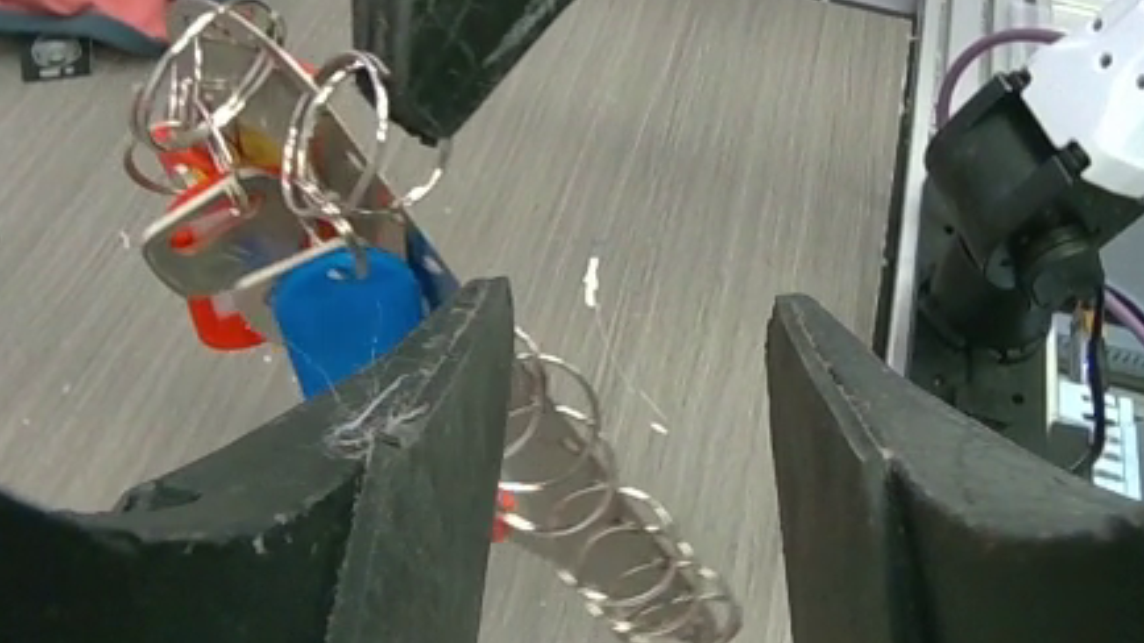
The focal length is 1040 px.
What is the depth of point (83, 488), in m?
0.45
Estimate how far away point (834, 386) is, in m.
0.10
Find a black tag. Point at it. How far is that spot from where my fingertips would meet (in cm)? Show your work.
Where the fingertips would meet: pixel (636, 307), depth: about 14.9 cm
Black tag: pixel (51, 54), depth: about 61.0 cm
Forward = object depth - fingertip depth = 61.0 - 14.9 = 46.1 cm
Right of the fingertips: about -35.6 cm
Down from the fingertips: about -9.8 cm
Distance = sqrt(forward^2 + right^2 + down^2) = sqrt(46.1^2 + (-35.6)^2 + (-9.8)^2) = 59.1 cm
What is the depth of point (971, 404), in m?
0.50
